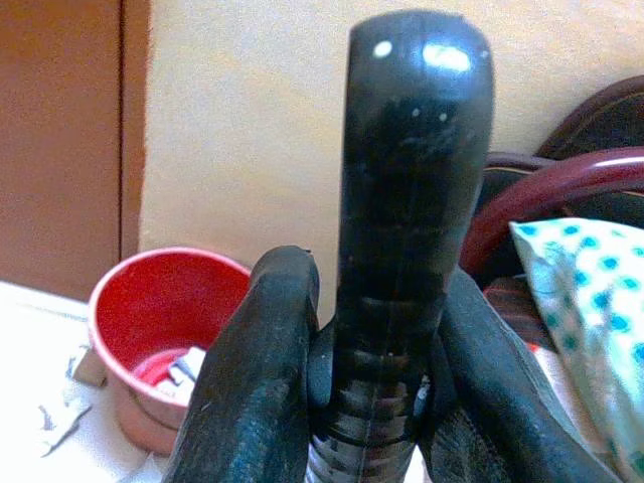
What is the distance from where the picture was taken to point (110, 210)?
2.287 ft

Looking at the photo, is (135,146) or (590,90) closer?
(590,90)

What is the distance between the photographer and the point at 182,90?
540 mm

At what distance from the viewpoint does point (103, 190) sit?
0.670 metres

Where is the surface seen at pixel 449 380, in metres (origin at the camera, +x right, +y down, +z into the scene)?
(0.020, 0.022, 0.062)

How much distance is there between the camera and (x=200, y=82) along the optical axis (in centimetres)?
52.9

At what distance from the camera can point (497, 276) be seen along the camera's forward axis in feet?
1.638

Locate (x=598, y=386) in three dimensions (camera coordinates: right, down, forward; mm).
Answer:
(227, 125, 333)

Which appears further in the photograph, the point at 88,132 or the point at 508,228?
the point at 88,132

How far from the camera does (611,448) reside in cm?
32.1

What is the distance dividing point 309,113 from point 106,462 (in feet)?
2.201

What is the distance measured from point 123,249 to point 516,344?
790mm

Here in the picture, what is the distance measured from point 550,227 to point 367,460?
1.411 ft

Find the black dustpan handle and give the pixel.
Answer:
[408, 201]

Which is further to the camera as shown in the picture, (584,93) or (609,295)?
(584,93)

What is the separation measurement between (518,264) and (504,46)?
250mm

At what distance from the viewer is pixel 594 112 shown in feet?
1.570

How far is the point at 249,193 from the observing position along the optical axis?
63.2 centimetres
